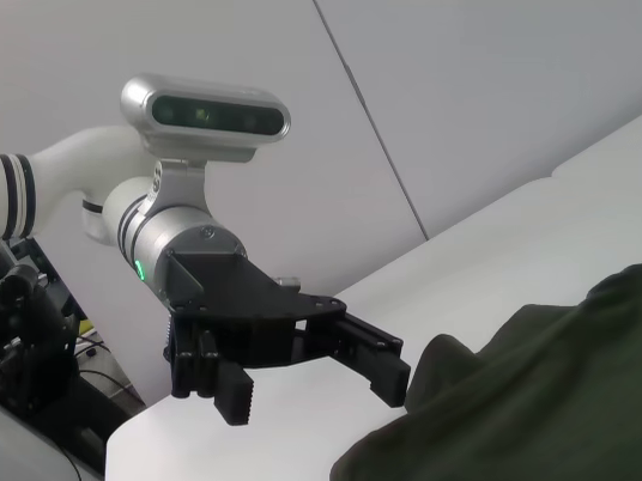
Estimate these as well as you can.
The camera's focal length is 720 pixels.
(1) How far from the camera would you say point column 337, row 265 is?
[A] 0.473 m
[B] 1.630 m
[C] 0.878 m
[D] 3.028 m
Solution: [C]
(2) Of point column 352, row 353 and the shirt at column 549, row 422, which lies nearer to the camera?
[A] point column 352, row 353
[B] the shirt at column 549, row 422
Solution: [A]
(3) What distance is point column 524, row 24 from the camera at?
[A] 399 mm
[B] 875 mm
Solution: [B]
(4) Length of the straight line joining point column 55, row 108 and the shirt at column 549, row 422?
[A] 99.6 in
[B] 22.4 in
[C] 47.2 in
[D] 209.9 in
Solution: [B]
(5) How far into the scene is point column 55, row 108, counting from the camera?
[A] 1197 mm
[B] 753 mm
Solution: [B]
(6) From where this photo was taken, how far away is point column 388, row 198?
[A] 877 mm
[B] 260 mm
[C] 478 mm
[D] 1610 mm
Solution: [A]
